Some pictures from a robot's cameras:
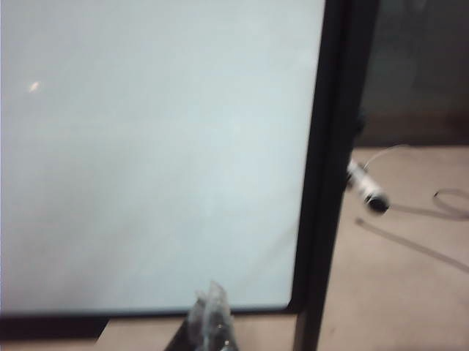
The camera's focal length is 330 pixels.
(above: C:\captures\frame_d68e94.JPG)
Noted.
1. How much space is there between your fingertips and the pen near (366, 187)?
Roughly 0.213 metres
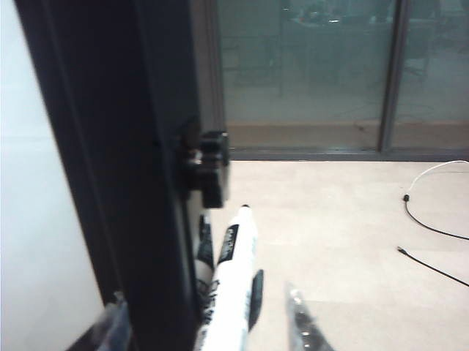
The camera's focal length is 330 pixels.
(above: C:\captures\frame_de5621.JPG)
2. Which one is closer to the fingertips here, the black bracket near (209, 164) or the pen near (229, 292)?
The pen
